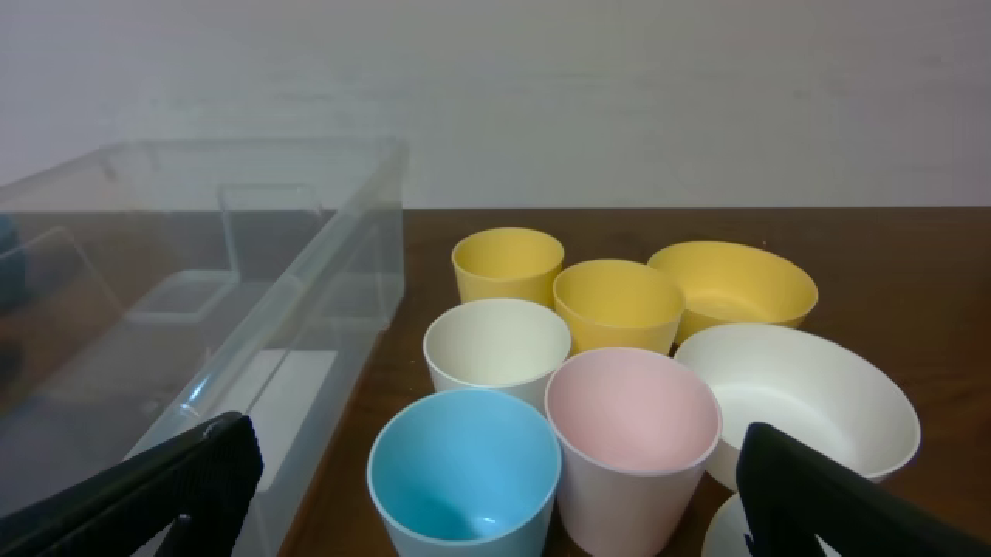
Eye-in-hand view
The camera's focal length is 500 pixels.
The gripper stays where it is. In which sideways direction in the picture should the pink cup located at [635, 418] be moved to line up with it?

left

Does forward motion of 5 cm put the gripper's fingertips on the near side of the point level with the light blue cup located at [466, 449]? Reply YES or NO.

YES.

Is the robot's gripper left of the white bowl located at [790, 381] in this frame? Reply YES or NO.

YES.

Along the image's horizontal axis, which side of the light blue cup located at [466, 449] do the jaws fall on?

right

